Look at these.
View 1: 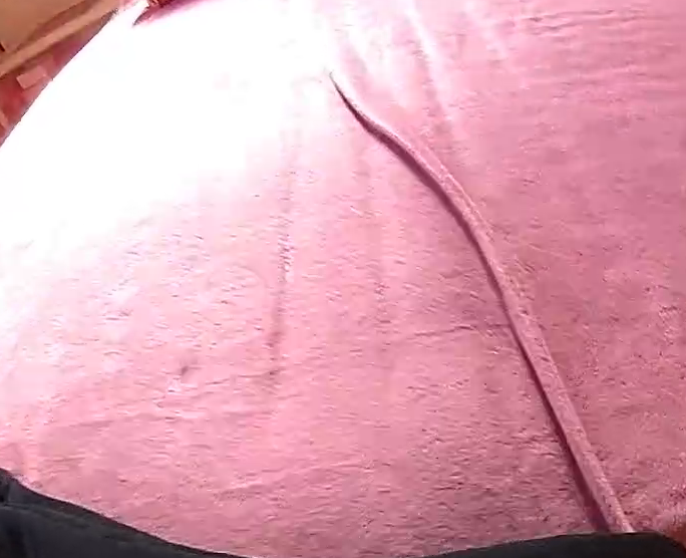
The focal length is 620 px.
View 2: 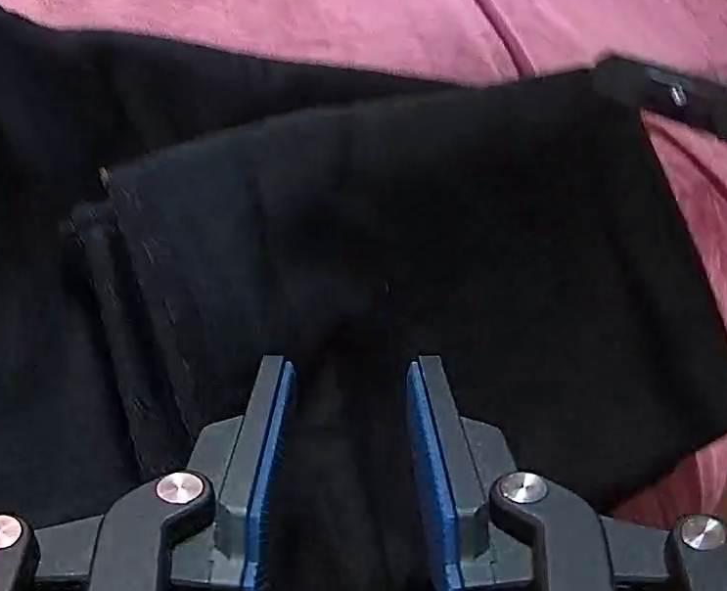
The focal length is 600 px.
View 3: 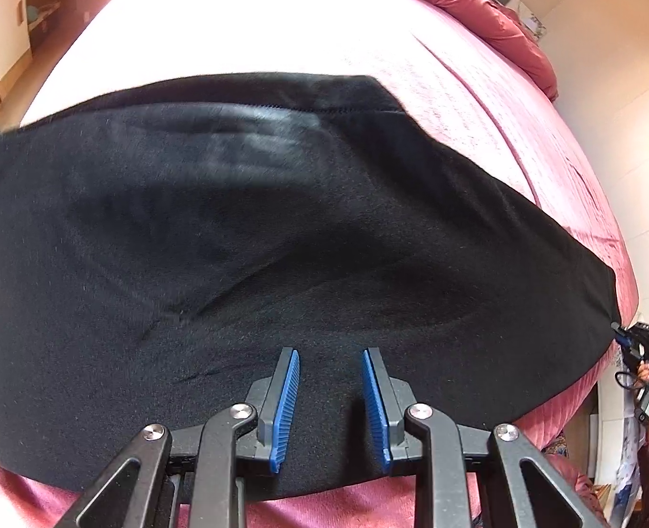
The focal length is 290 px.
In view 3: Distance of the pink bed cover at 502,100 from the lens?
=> 40.4 cm
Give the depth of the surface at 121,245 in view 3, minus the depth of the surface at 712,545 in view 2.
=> 4.6 cm
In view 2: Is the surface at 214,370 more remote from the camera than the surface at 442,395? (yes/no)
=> Yes
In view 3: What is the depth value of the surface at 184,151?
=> 14.0 cm
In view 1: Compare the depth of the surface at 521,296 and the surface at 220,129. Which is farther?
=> The surface at 220,129
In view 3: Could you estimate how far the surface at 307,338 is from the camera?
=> 13.2 cm
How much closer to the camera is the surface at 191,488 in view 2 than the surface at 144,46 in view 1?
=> 67.5 cm
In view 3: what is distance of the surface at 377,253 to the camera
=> 16.1 cm
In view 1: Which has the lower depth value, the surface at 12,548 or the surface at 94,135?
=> The surface at 12,548
